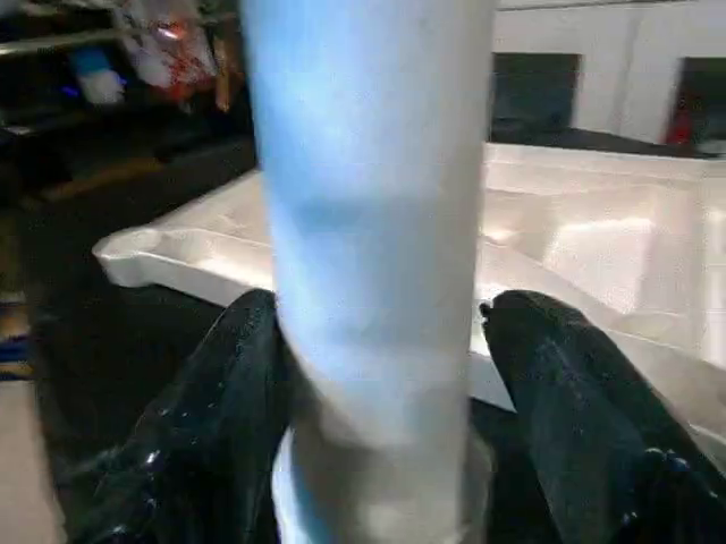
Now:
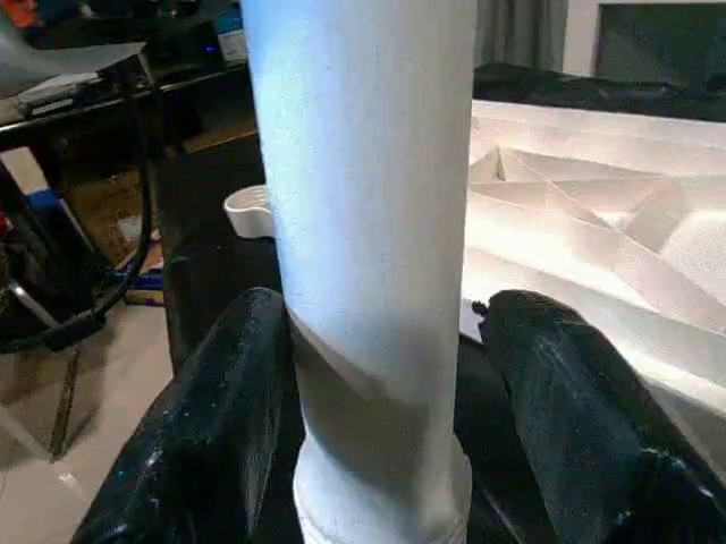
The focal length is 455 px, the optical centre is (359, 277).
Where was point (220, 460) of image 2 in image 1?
on the gripper
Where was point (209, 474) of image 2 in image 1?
on the gripper
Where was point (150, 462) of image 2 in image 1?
on the gripper
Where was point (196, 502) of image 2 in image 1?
on the gripper
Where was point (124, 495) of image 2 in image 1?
on the gripper
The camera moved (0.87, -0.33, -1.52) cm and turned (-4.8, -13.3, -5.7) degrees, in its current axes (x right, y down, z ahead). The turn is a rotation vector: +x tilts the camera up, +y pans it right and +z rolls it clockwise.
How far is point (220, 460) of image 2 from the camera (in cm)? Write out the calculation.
In image 1: it moves with the camera, so can't triangulate
Depth ≈ 6.4 cm
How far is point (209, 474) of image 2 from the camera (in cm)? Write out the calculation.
In image 1: it moves with the camera, so can't triangulate
Depth ≈ 6.2 cm
